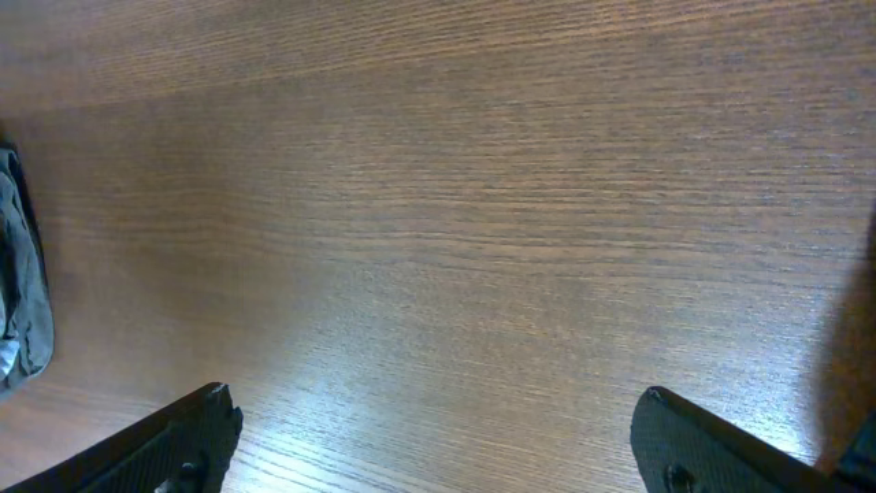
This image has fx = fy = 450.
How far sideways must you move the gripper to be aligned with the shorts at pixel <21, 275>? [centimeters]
34.7 centimeters left

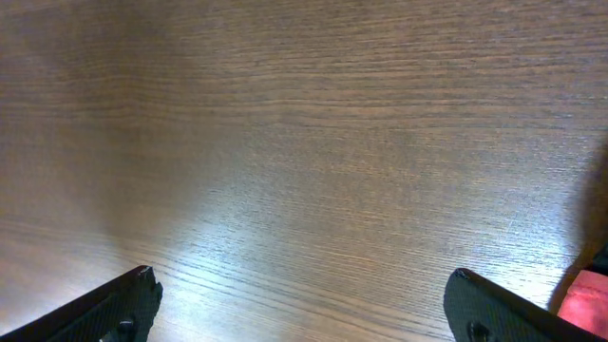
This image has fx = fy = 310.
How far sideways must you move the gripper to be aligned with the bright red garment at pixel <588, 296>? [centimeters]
16.1 centimeters right

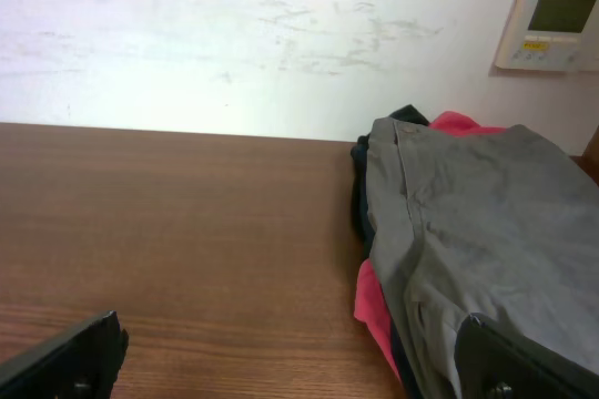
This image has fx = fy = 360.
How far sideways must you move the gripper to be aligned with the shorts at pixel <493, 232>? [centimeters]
16.8 centimeters right

